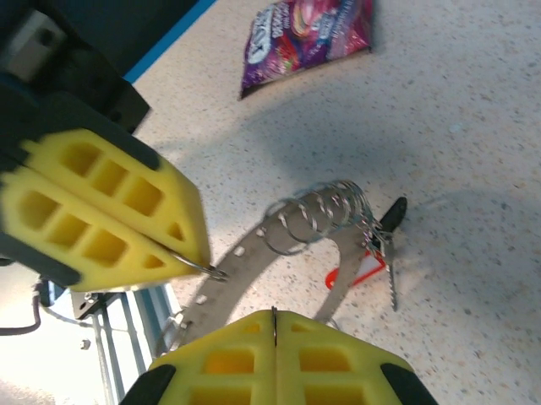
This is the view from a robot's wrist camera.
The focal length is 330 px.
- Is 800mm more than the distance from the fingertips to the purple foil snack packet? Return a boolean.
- true
